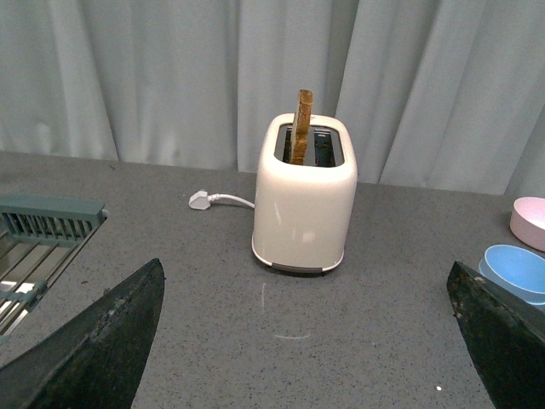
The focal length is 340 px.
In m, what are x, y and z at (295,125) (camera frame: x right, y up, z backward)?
(0.029, 0.105, -0.426)

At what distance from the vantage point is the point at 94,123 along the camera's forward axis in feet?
2.328

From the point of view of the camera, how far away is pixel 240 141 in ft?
2.322

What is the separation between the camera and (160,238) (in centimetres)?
54.4

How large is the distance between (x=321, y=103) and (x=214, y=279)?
1.280ft

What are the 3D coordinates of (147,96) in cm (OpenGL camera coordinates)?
(-25.3, 22.9, -68.8)

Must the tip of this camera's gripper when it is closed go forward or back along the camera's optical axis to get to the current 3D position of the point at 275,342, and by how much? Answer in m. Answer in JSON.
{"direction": "forward", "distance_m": 0.296}

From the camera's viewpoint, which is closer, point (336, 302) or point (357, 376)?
point (357, 376)

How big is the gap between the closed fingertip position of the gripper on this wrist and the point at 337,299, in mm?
378

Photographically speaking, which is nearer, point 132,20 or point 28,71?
point 132,20

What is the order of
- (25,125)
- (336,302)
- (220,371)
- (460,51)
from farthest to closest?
(25,125), (460,51), (336,302), (220,371)

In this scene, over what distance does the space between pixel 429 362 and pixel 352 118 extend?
0.441m

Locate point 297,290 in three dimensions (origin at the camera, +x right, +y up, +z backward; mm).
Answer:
(35, -112, -466)

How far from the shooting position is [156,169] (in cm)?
73.3

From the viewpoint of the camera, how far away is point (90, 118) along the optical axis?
0.704m

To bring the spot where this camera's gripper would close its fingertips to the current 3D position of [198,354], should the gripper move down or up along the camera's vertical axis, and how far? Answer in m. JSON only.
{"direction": "down", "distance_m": 0.142}

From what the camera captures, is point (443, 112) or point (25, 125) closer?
point (443, 112)

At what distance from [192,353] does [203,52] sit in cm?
50.6

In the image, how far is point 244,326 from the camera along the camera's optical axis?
41.4 centimetres

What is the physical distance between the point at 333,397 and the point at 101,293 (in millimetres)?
315

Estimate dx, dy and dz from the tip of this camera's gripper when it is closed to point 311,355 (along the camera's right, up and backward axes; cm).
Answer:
(3.6, -14.5, -28.5)

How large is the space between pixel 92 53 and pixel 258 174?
0.448 m

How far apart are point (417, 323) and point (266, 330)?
19.4 centimetres

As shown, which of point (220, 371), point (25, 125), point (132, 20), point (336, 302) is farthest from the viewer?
point (25, 125)

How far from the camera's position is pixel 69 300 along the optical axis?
434 mm

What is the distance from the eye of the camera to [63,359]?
62 mm

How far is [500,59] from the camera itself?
57.5 centimetres
